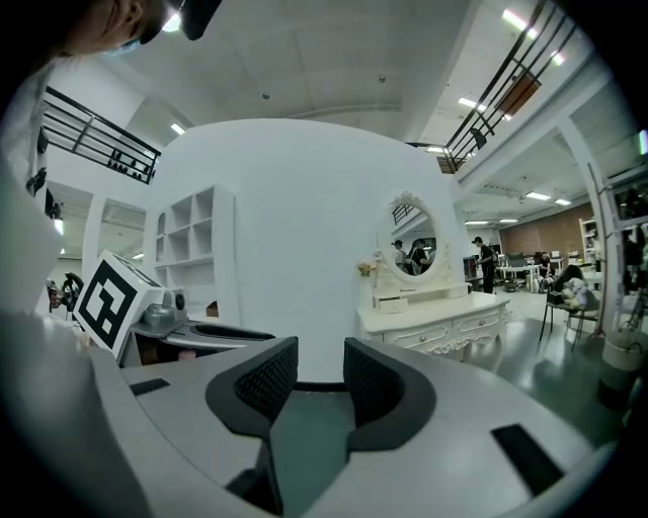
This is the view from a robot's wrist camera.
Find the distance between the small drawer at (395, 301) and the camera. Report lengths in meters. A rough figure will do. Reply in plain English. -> In camera coordinates, the small drawer at (395, 301) has a depth of 0.87 m.
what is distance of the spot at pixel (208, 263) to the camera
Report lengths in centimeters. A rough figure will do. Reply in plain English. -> The z-distance from the camera to the spot at pixel (208, 263) is 117 cm.
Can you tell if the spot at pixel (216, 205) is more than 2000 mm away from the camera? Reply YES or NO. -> NO
